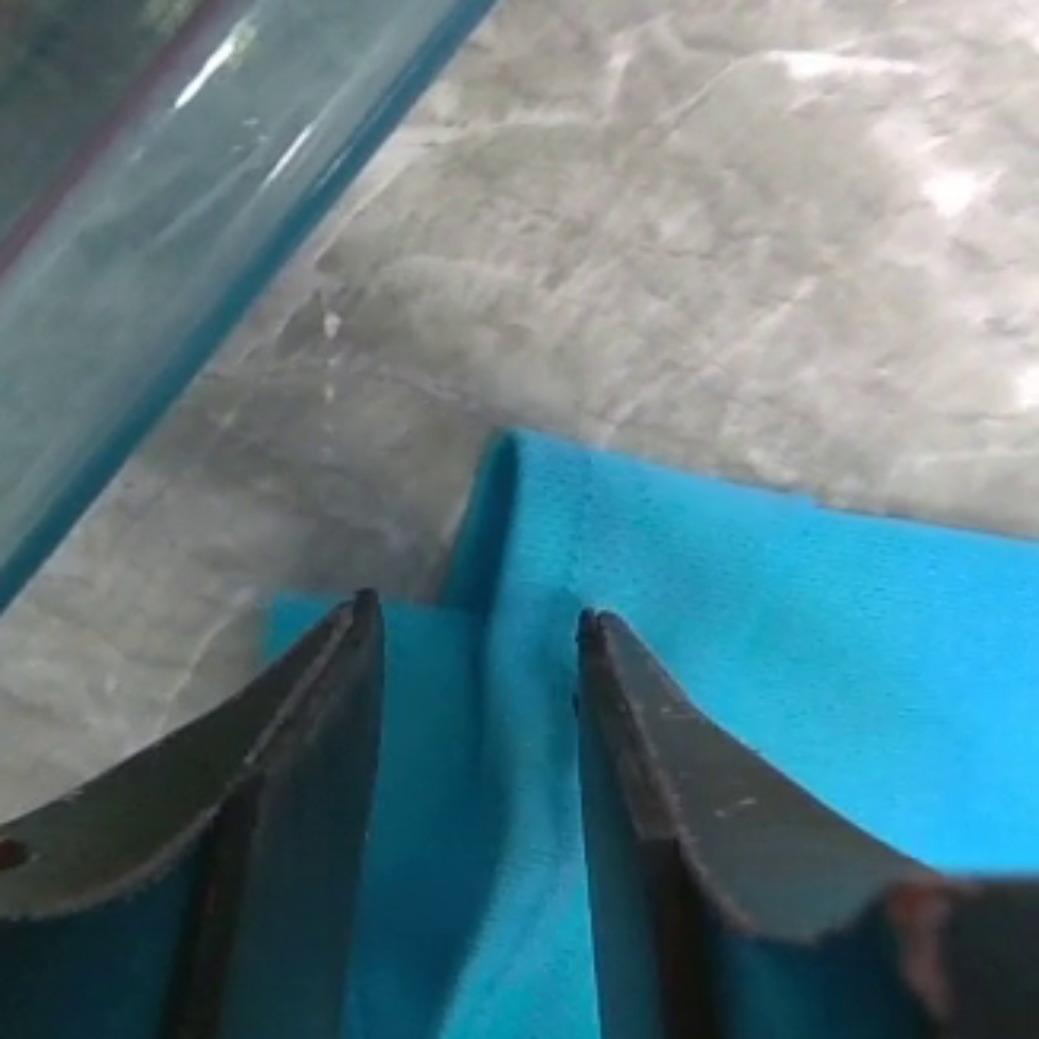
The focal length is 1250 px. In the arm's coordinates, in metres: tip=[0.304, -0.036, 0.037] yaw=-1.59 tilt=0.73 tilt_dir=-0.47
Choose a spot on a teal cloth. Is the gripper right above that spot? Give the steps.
Teal cloth: pixel (1015, 706)
Going straight down, the gripper lands at: (415, 568)
Error right in the picture ~ 0.103 m
Error up in the picture ~ -0.033 m
Picture right, in the arm's axes = (cos(yaw), sin(yaw)) = (cos(-1.59), sin(-1.59)) = (-0.019, -1.000)
Picture up, in the arm's axes = (-sin(yaw), cos(yaw)) = (1.000, -0.019)
Move = error right * picture right + error up * picture up = 0.103 * (-0.019, -1.000) + (-0.033) * (1.000, -0.019) = (-0.035, -0.102) m
Goal = tip + move = (0.304, -0.036) + (-0.035, -0.102) = (0.269, -0.138) m
Distance to move = sqrt((-0.035)**2 + (-0.102)**2) = 0.108 m
Lined up (within 0.02 m)? 0.108 >= 0.02, so no
